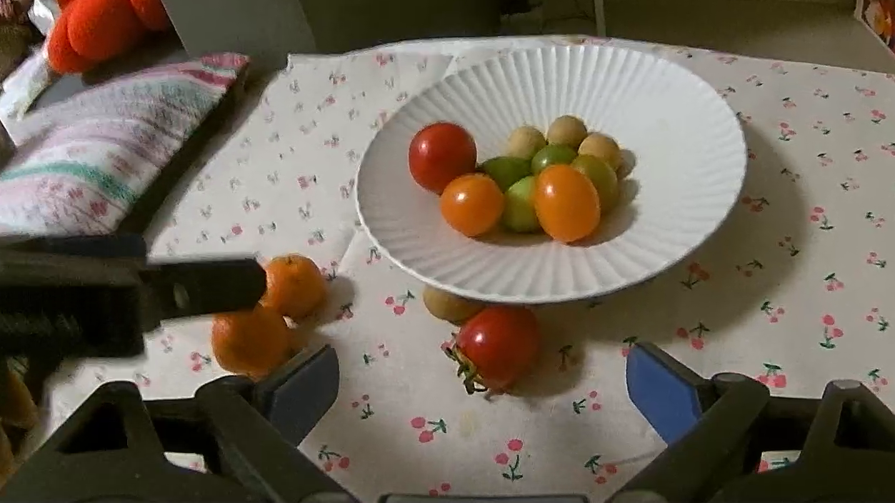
Query: If the white ribbed plate near [687, 143] were pushed to the right in the image, would it end up nearer the photo's centre?
Result: no
Query: Which way does the white ribbed plate near [687, 143] travel if it's shoved outward, away from the photo's middle, right or left?
Result: right
